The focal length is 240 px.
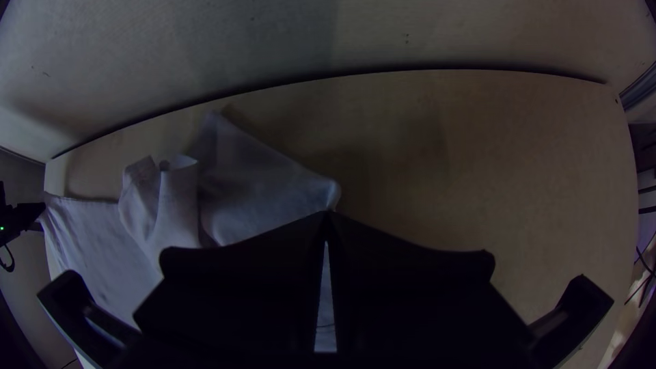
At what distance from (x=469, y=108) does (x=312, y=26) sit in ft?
0.36

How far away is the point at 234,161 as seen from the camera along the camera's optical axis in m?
0.14

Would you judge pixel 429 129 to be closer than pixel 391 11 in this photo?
No

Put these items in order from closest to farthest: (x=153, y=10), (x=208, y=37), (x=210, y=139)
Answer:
(x=153, y=10), (x=208, y=37), (x=210, y=139)

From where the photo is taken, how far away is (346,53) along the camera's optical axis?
5.82 inches

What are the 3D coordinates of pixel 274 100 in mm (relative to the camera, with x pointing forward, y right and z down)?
(156, -36, -38)

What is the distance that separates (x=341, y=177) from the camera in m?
0.14

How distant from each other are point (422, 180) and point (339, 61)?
9.7 cm

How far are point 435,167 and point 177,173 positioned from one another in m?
0.14

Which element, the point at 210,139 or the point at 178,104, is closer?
the point at 210,139

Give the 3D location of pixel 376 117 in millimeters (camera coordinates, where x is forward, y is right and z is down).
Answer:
(140, 30, -23)

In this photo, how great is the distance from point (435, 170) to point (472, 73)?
0.08 m

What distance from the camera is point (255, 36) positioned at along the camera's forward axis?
5.05 inches

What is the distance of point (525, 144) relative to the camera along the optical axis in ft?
0.38

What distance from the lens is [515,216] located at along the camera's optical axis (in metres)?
0.11

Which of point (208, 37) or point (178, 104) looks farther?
point (178, 104)

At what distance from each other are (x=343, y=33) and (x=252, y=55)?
0.208 feet

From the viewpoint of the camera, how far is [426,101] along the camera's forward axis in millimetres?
136

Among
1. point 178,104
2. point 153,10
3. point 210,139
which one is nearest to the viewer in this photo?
point 153,10

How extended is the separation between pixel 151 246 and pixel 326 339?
11.8 centimetres

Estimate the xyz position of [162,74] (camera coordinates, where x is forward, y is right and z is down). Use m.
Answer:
(0.148, -0.133, -0.067)

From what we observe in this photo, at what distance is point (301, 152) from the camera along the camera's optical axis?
0.14 m

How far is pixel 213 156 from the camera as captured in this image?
0.471 ft
